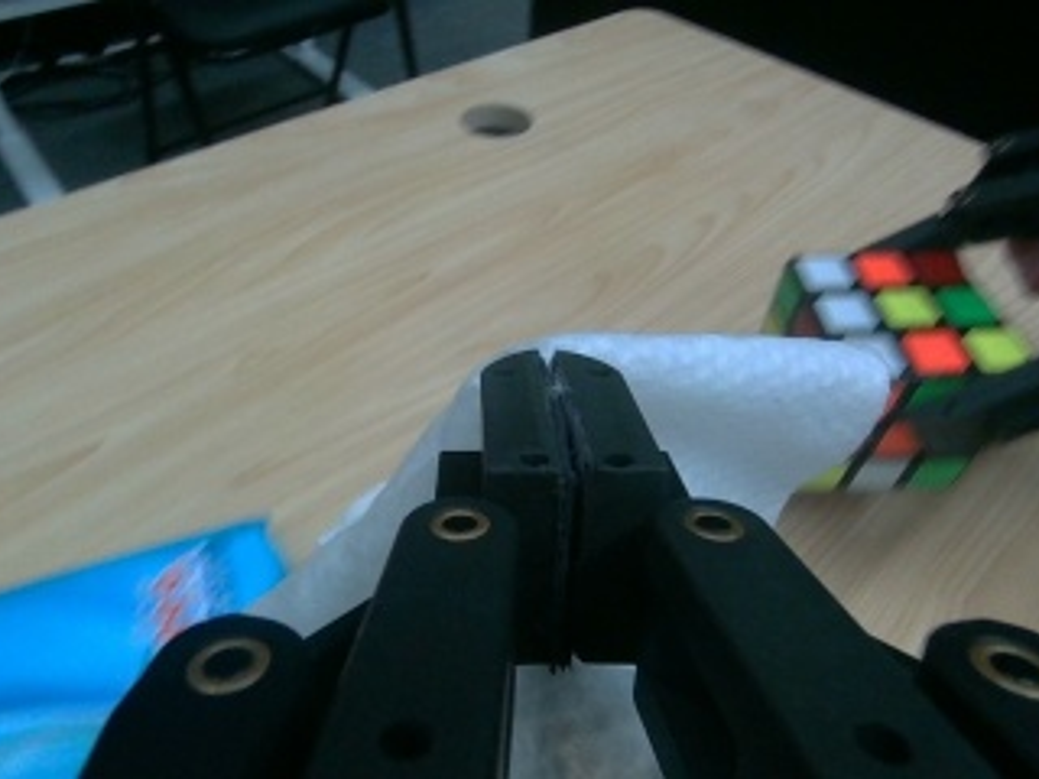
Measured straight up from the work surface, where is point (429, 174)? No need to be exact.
Roughly 0 cm.

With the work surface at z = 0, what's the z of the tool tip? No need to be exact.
Roughly 15 cm.

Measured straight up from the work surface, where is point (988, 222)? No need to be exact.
Roughly 11 cm.

